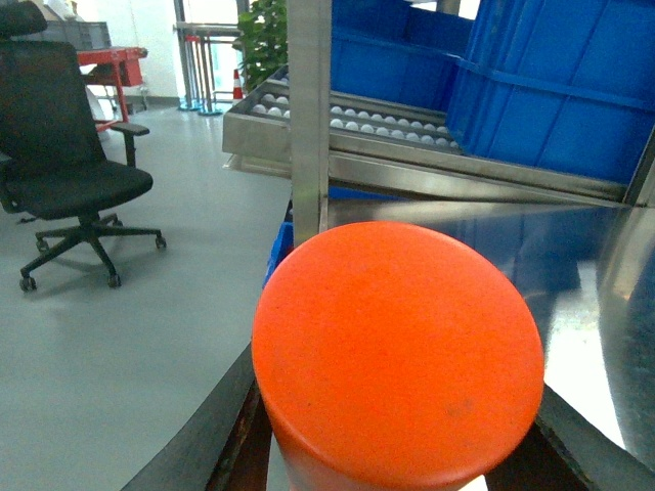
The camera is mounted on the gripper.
The scene depth at the orange ball located at x=396, y=339 is 6.3cm.
The distance between the camera and the surface at x=297, y=442 comes out to 6.0cm.
The orange ball located at x=396, y=339 and the surface at x=276, y=400 are 2.0cm apart.
